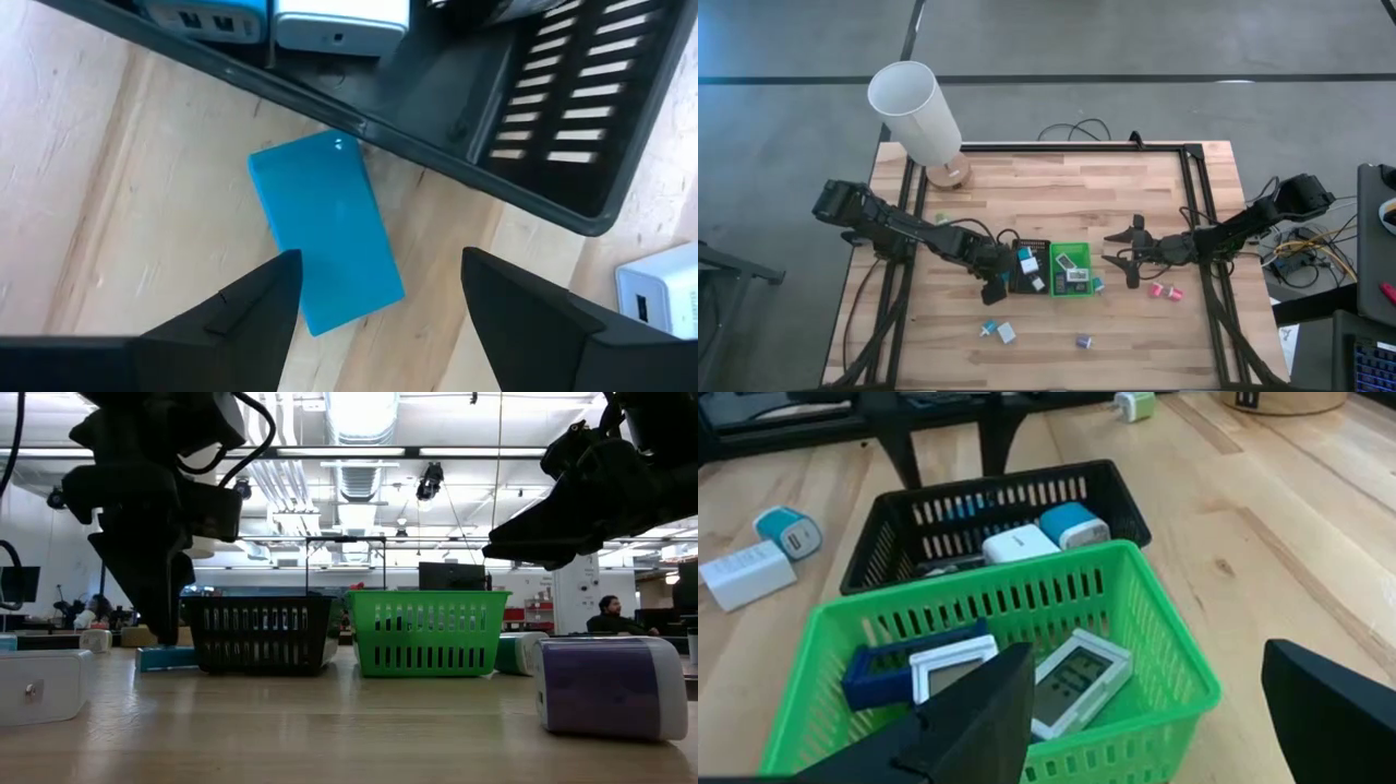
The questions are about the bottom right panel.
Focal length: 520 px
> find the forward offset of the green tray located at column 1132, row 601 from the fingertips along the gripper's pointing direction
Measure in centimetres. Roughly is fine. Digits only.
14
